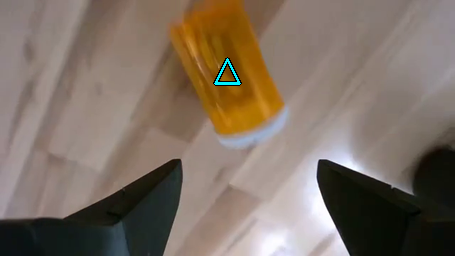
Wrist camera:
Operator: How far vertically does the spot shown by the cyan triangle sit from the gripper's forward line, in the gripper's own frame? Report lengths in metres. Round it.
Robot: Looks like 0.04 m up.
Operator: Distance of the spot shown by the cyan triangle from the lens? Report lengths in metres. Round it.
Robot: Depth: 0.12 m.
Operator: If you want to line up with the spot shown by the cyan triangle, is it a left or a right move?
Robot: Easy: left.
